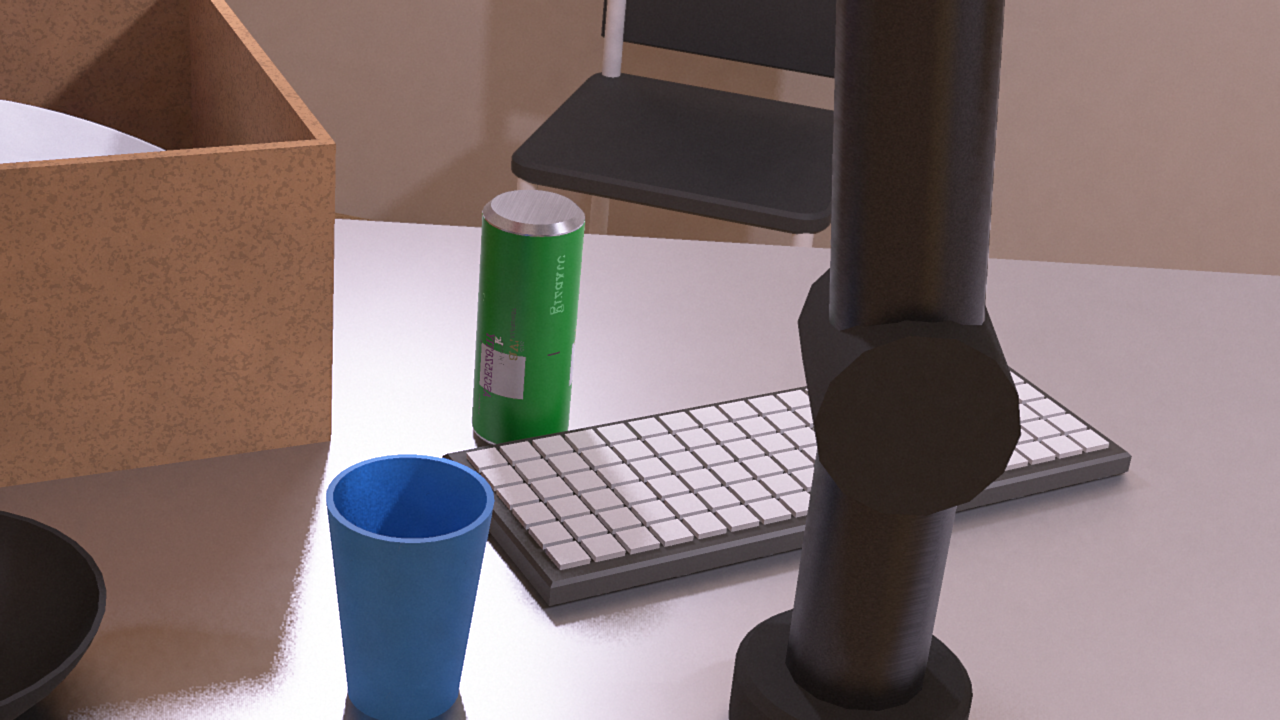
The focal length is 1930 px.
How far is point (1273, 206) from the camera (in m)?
3.028
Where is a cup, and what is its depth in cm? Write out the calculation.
Pixel: (406, 580)
Edges: (335, 587), (478, 587)
Span in pixels = 478 - 335 = 143 px
Physical span: about 5.9 cm
Depth = focal length * physical span / span in pixels = 1930 * 5.9 / 143 = 79.6 cm
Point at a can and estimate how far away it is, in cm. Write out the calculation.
Pixel: (526, 315)
Edges: (522, 438), (535, 190)
Span in pixels = sqrt((535 - 522)^2 + (438 - 190)^2) = 248 px
Physical span: about 13.2 cm
Depth = focal length * physical span / span in pixels = 1930 * 13.2 / 248 = 102.7 cm
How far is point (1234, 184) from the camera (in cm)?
303.0
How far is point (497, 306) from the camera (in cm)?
100.1
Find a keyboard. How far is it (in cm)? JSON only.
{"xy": [712, 487], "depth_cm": 99.6}
